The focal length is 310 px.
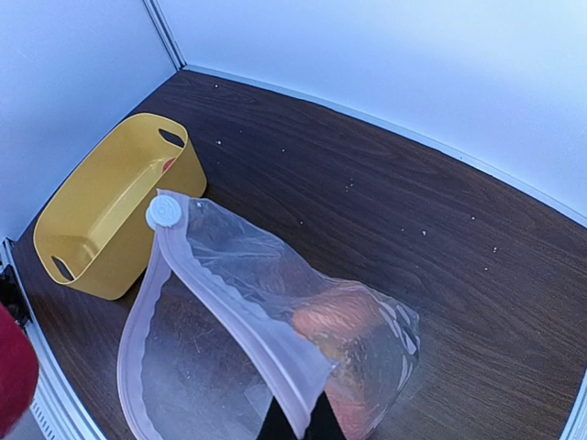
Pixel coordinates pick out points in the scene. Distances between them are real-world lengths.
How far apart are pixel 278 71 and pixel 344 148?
25.2 cm

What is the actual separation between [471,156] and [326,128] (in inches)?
10.64

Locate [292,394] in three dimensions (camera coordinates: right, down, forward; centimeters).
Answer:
(-0.2, 4.8, 7.5)

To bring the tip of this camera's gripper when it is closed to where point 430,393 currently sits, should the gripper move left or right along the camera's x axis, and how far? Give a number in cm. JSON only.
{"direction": "right", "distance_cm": 16.0}

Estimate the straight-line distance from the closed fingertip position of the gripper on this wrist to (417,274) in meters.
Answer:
0.343

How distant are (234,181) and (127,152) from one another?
0.766 ft

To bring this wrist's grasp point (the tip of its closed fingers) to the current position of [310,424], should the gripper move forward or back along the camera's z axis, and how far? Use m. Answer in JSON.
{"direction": "back", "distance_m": 0.030}

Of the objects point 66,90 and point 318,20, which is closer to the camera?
point 318,20

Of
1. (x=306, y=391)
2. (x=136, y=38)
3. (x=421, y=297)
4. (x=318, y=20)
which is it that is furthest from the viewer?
(x=136, y=38)

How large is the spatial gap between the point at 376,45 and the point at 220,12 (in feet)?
1.209

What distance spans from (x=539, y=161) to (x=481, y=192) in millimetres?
118

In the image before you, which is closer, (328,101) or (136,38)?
(328,101)

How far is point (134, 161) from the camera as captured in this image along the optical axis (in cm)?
56.1

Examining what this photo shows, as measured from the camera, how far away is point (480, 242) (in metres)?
0.400

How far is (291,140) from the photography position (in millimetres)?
557

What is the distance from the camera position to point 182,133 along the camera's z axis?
0.462 metres

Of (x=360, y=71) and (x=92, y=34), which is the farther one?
(x=92, y=34)

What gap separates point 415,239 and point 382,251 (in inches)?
2.04

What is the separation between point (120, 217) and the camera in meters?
0.532

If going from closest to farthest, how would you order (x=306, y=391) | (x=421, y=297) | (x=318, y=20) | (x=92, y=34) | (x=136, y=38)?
1. (x=306, y=391)
2. (x=421, y=297)
3. (x=318, y=20)
4. (x=92, y=34)
5. (x=136, y=38)

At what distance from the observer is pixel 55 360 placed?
40.2cm

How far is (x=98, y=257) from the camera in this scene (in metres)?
0.354

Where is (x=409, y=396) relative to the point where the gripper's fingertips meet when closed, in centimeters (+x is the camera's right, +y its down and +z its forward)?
(13.3, 16.1, 22.6)

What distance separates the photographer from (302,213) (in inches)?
18.64

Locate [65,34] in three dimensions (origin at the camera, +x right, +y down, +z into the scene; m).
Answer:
(-0.564, -0.446, 0.514)

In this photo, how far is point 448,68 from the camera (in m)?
0.389

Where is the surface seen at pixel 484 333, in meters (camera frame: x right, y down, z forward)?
(0.243, 0.150, 0.336)
